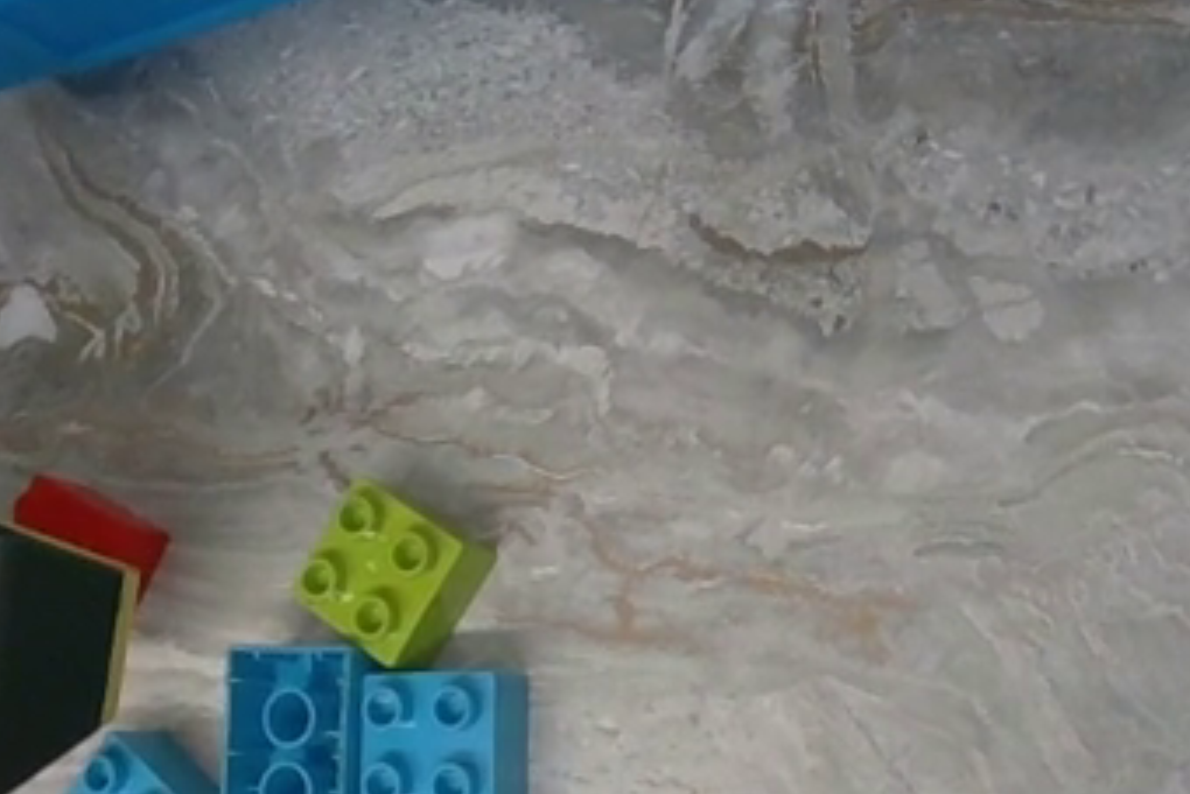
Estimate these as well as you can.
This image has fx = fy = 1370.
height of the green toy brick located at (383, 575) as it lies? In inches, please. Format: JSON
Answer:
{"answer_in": 0.9}
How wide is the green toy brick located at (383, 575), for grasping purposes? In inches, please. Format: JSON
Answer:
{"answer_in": 1.4}
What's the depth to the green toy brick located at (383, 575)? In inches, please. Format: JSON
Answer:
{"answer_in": 11.8}
